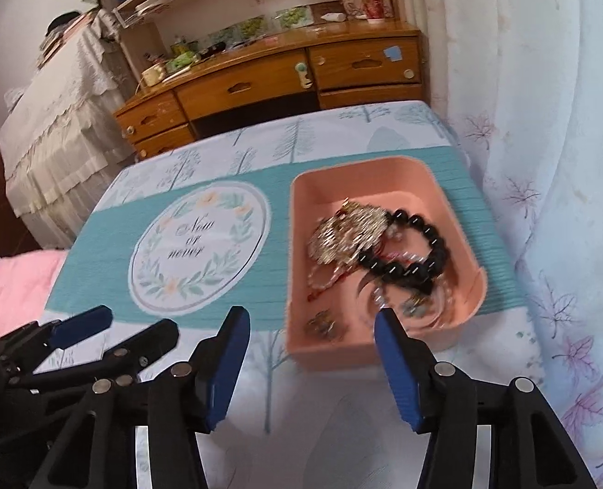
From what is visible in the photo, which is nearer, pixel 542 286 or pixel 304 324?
pixel 304 324

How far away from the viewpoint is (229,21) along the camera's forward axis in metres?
1.05

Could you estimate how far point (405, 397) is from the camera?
0.238 feet

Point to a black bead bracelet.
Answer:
[419,251]

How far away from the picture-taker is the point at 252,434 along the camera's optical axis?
0.17 meters

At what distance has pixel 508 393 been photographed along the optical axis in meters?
0.06

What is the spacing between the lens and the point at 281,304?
0.796 ft

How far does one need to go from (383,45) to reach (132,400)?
93.3cm

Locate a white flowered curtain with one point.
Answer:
(576, 159)

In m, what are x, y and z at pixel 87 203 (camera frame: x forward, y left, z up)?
(1.188, 1.152, 0.221)

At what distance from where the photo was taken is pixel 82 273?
0.36 meters

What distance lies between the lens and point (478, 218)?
0.24 metres

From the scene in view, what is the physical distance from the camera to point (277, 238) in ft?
0.96

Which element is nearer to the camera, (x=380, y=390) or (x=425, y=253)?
(x=380, y=390)

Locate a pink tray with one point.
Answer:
(392,182)

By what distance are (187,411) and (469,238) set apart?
0.26 metres

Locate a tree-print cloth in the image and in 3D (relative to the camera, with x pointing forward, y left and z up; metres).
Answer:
[322, 435], at (0.164, -0.014, -0.133)

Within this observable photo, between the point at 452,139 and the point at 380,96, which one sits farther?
the point at 380,96

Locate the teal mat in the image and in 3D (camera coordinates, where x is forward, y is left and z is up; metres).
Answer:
(82, 269), at (0.369, 0.368, -0.042)

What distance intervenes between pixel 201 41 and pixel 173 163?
1.14m

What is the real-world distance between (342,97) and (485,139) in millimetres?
485

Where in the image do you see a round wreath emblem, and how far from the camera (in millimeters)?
(198, 247), 318 millimeters

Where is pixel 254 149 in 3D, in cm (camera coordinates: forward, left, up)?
(43.1, 7.5, 15.2)
